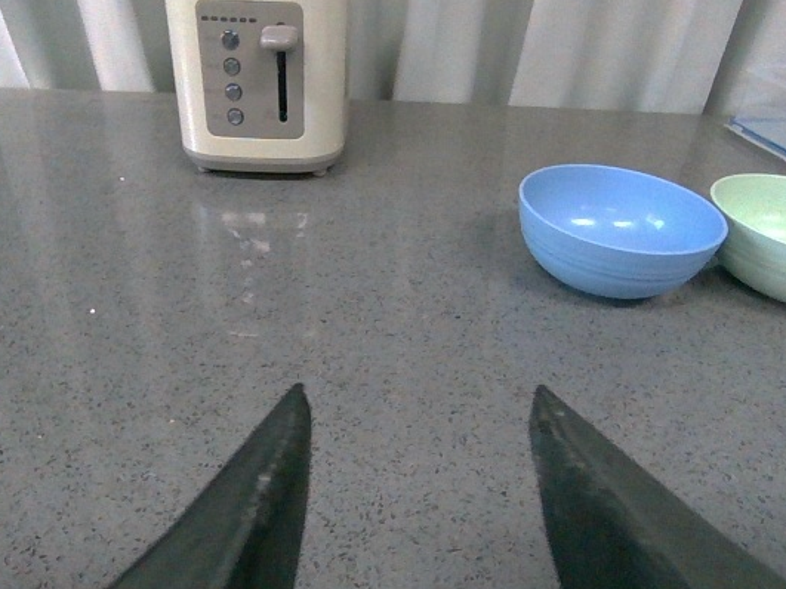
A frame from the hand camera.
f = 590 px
the green bowl near (777, 249) left or right of hand: right
required lateral move for the blue bowl near (622, 234): right
tool tip to the green bowl near (777, 249) along axis (m): 0.248
the blue bowl near (622, 234) forward offset from fingertips along the approach axis (m): 0.320
